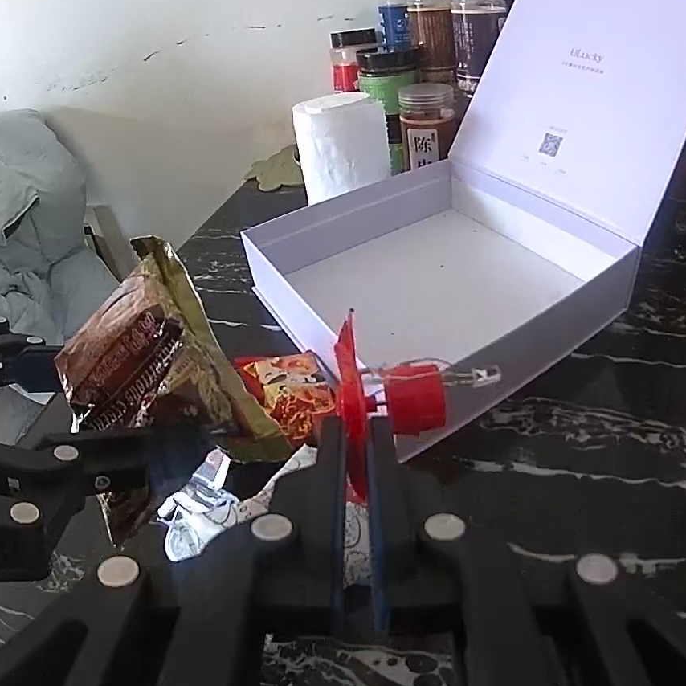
(1) I want to know how far the small red propeller fan seen at (397, 388) is from the camera. Measure in cm. A rough figure will do.
Solution: 13 centimeters.
(2) Would you mind estimating how wide the paper roll seen at (340, 147) is, in cm? A rough figure will do.
Solution: 8 centimeters.
(3) Please tell me the depth of the paper roll seen at (340, 147) as seen from the camera. Measure in cm. A rough figure will do.
Solution: 43 centimeters.
